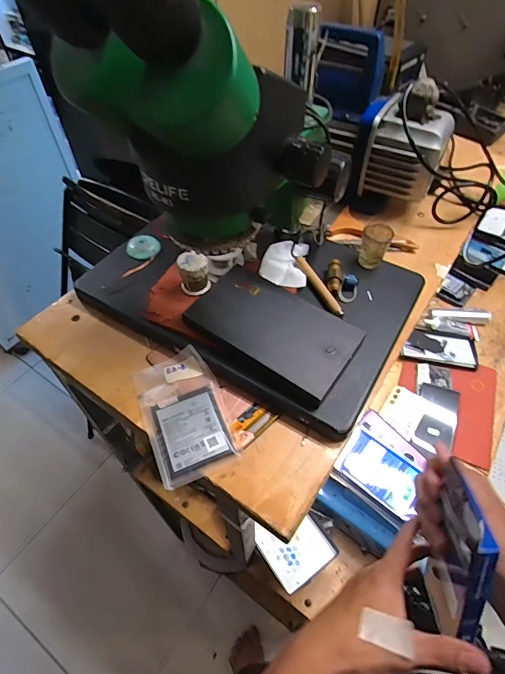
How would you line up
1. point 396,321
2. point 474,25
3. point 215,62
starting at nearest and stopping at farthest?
point 215,62 → point 396,321 → point 474,25

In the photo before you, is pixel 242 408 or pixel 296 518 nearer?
pixel 296 518

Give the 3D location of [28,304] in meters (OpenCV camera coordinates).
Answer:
(-0.885, -0.129, 1.520)

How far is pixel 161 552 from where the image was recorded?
1.249 meters

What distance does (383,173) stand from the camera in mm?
539

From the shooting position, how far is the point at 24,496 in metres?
1.386

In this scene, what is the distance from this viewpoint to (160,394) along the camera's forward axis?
407 millimetres

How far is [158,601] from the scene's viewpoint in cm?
119.1

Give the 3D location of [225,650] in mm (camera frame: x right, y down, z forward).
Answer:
(-79, 906, 1114)

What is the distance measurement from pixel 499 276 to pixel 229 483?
0.981 metres

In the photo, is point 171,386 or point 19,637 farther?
point 19,637

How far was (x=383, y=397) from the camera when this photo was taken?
0.821 meters

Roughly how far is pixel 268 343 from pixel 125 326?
7.28 inches

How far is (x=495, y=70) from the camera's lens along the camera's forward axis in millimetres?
679

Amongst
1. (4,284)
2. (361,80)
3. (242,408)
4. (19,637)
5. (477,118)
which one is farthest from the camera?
(4,284)

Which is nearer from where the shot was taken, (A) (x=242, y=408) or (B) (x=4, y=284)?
(A) (x=242, y=408)

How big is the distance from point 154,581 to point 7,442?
791 millimetres

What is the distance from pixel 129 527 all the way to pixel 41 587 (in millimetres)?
306

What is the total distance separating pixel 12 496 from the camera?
1.383 meters

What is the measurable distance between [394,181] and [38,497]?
1.509 meters

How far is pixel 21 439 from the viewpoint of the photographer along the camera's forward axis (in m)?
1.519

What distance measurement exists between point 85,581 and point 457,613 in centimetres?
123.0

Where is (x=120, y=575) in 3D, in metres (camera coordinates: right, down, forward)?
(-0.416, 0.754, 1.219)
